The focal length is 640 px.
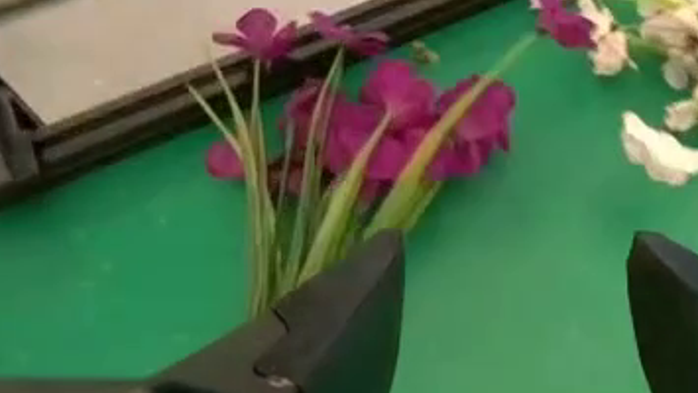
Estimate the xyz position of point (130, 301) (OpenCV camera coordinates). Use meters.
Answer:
(-0.093, 0.045, 0.297)

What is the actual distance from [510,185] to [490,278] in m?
0.047

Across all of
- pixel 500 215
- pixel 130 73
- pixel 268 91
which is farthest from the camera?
pixel 130 73

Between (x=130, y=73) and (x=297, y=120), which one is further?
(x=130, y=73)

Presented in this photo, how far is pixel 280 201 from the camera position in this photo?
297mm

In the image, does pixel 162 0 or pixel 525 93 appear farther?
pixel 162 0

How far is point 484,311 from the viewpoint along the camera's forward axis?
268mm

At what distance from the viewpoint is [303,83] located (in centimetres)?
32.6

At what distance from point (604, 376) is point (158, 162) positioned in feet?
0.743

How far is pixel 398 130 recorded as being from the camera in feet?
0.932

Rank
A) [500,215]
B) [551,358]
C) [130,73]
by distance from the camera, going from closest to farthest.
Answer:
[551,358] < [500,215] < [130,73]

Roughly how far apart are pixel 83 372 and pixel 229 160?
0.348 ft

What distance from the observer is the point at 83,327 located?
0.967ft

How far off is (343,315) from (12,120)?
29.7cm

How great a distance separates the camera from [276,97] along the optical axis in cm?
32.8

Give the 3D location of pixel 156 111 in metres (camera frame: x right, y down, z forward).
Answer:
(-0.092, -0.042, 0.325)

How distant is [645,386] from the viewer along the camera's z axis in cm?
24.3

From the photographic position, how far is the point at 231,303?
28.9cm

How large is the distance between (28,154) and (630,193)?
277mm

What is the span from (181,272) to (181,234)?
0.018 metres

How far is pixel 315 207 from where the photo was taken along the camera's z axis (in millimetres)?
290

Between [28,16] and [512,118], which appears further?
[28,16]

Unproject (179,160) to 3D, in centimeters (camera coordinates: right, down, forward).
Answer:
(-8.1, -1.8, 32.5)
